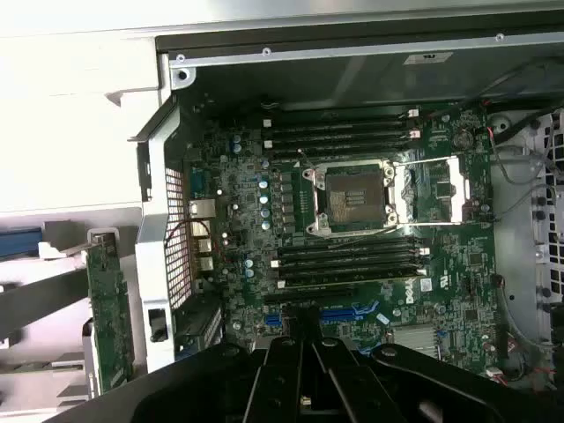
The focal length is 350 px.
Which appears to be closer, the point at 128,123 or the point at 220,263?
the point at 128,123

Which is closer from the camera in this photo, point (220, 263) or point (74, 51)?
point (74, 51)

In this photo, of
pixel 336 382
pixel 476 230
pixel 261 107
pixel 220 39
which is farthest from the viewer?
pixel 476 230

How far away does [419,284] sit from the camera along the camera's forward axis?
35.4 cm

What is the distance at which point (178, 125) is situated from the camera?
216mm

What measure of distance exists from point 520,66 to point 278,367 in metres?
0.293

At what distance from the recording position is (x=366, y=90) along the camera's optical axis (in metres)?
0.306

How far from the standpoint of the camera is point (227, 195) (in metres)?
0.348

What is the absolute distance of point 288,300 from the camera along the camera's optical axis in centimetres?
35.1

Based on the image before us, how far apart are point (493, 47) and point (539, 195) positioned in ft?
0.764

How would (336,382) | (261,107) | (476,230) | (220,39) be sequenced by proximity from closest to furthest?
(336,382), (220,39), (261,107), (476,230)

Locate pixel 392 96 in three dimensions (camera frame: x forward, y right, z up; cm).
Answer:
(32.8, 10.6, 11.3)

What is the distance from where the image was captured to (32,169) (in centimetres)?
36.5

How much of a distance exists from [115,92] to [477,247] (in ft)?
1.151

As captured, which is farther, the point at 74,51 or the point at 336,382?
the point at 74,51

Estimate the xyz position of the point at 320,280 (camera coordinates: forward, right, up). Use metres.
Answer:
(0.350, 0.039, -0.065)

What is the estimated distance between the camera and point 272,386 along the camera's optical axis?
8.1cm

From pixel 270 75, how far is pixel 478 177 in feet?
0.796

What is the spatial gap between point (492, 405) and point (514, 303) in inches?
14.31

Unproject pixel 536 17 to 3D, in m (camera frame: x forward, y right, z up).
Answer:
(0.204, 0.152, 0.118)

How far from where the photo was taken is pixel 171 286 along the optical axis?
253mm

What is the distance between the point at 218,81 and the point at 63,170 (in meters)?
0.224

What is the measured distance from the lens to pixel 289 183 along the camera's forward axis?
347 mm
